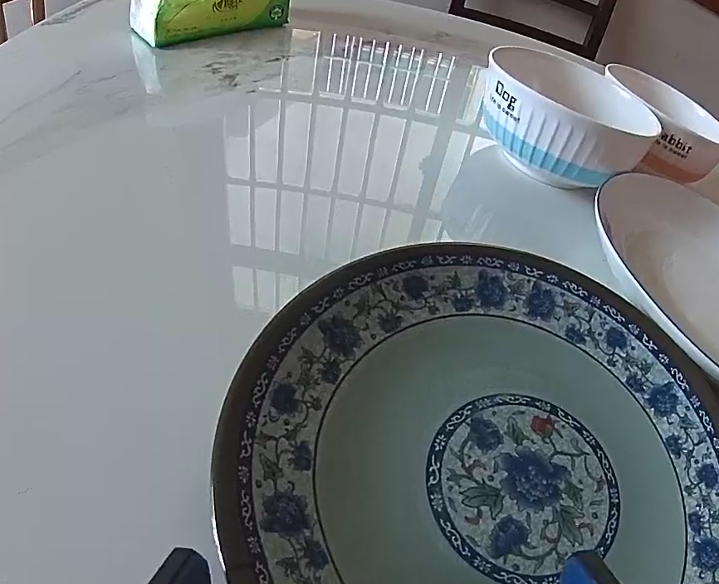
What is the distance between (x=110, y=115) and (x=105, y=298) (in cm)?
17.3

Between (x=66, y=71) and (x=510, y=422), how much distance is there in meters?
0.432

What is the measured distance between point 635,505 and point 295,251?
170mm

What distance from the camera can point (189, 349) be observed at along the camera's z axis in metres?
0.178

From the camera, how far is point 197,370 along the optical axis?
0.567ft

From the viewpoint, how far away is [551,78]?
1.032ft

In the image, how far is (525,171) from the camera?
29.8 centimetres

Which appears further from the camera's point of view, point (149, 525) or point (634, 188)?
point (634, 188)

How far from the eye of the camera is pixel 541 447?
0.162 meters

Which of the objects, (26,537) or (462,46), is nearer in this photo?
(26,537)

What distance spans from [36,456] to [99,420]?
2.6 centimetres

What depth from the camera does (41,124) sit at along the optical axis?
0.291 m

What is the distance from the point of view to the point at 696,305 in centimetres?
24.2

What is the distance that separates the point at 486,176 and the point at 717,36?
3.614 feet

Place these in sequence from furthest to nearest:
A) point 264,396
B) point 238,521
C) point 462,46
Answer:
point 462,46 > point 264,396 > point 238,521

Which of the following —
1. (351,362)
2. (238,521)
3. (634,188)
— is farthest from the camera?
(634,188)

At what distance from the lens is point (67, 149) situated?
267 millimetres

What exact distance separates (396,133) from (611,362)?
0.625 feet

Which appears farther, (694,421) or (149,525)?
(694,421)

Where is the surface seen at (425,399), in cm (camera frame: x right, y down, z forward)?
(2.2, 3.6, 16.9)

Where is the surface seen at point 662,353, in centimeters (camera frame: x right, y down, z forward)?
(12.5, 2.0, 18.4)

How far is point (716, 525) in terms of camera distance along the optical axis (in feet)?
0.451

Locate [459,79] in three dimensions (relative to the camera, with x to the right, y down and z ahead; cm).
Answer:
(8.0, -18.3, 39.8)
